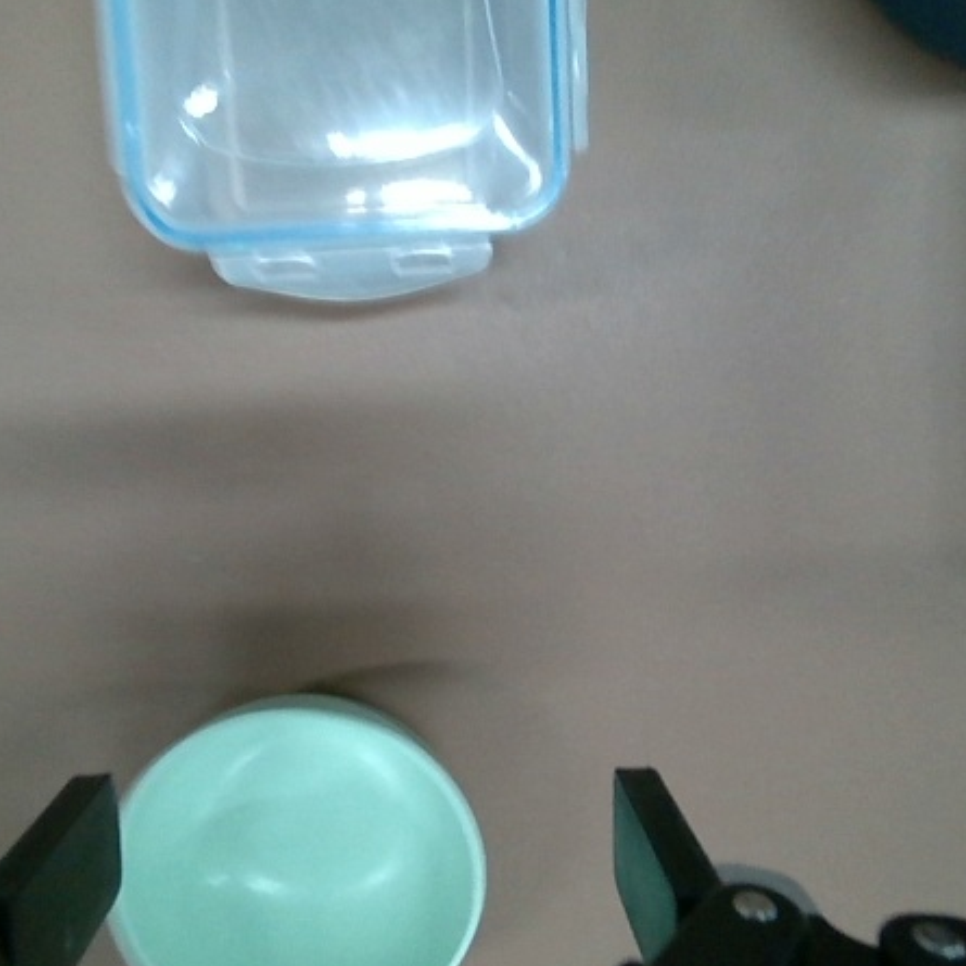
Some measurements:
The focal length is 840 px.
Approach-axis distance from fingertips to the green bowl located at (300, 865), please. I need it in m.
about 0.160 metres
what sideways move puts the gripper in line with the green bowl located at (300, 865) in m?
left: 0.036 metres
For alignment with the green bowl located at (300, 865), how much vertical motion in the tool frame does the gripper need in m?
down: 0.113 metres
